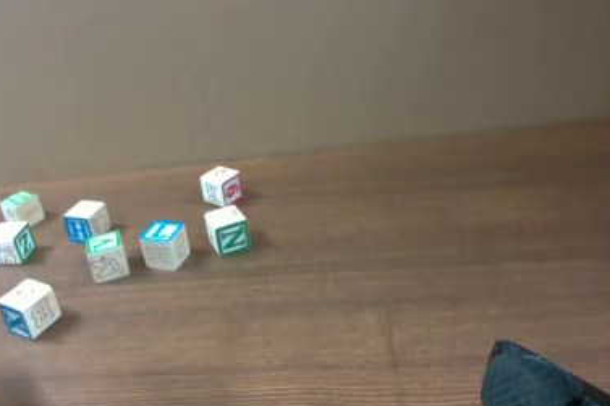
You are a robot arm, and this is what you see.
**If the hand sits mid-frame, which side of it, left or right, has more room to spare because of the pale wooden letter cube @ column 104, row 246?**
right

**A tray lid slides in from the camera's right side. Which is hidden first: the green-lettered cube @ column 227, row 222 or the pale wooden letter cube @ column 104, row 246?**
the green-lettered cube

